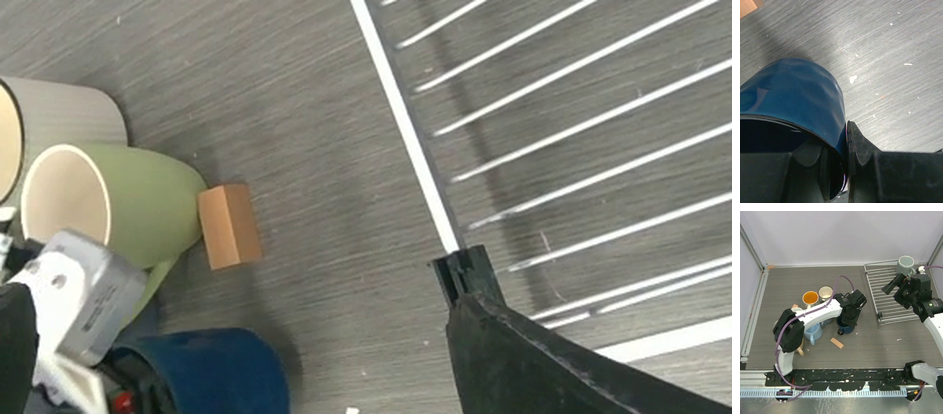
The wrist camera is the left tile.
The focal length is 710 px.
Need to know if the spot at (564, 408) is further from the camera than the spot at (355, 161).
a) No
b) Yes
a) No
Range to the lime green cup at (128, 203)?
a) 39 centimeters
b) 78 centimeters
a) 39 centimeters
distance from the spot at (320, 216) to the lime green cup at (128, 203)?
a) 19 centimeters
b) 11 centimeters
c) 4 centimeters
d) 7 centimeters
b) 11 centimeters
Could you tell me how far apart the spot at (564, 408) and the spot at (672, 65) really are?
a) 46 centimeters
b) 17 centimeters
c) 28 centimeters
c) 28 centimeters
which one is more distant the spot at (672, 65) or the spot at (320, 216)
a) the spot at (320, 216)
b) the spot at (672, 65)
a) the spot at (320, 216)
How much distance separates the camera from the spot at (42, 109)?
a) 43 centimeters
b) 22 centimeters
a) 43 centimeters
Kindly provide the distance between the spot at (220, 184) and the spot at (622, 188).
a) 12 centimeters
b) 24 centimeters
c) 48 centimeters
b) 24 centimeters
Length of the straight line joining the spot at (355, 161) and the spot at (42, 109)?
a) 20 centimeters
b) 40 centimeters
a) 20 centimeters
